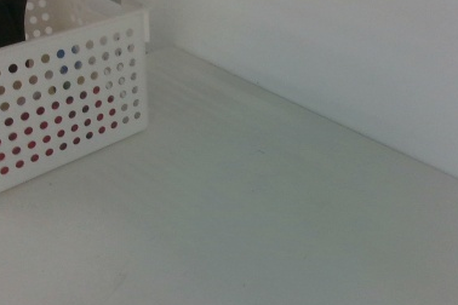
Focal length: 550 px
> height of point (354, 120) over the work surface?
1.6 centimetres
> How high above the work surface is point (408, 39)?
13.4 centimetres
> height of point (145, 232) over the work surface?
0.0 centimetres
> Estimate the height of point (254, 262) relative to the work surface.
0.0 centimetres
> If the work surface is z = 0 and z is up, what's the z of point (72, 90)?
8.4 centimetres
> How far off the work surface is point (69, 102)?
7.2 centimetres
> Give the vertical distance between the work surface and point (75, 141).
2.4 centimetres
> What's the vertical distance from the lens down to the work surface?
33.4 centimetres
